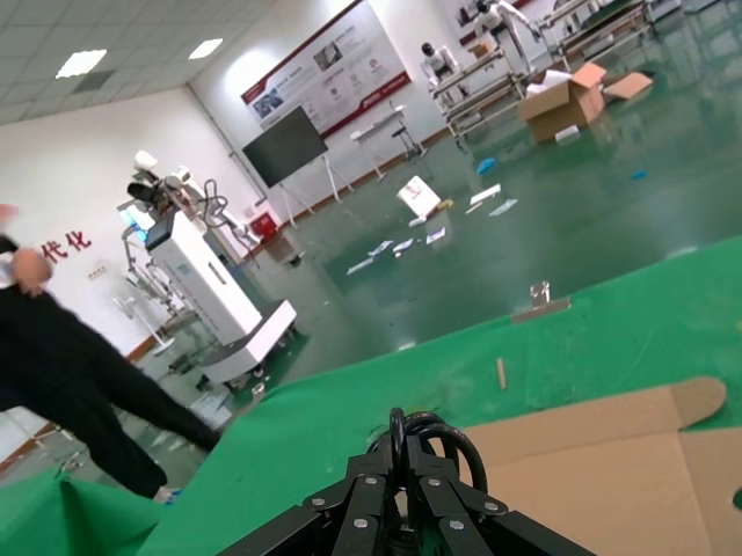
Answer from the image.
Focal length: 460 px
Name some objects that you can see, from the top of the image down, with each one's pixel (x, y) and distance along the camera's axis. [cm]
- metal workbench: [617, 23], 554.6 cm
- brown cardboard box: [479, 50], 606.5 cm
- white wall poster: [350, 65], 702.8 cm
- metal workbench: [502, 94], 616.9 cm
- brown cardboard box: [579, 100], 359.8 cm
- white folding table: [361, 137], 742.2 cm
- black display screen: [293, 141], 762.7 cm
- white medical machine: [181, 211], 298.3 cm
- red box: [264, 226], 823.3 cm
- brown cardboard box: [616, 475], 32.5 cm

